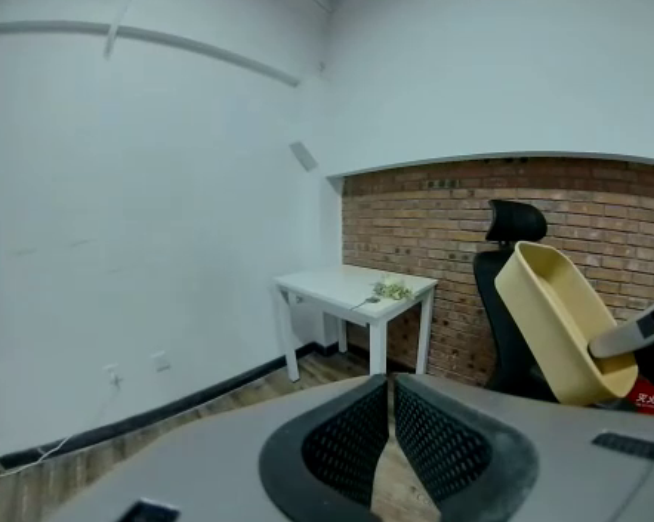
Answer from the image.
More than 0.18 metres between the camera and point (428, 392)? no
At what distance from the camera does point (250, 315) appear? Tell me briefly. Estimated at 1.51 metres.
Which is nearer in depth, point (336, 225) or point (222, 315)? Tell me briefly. Point (222, 315), it seems.
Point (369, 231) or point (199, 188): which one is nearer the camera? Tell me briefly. Closer: point (199, 188)
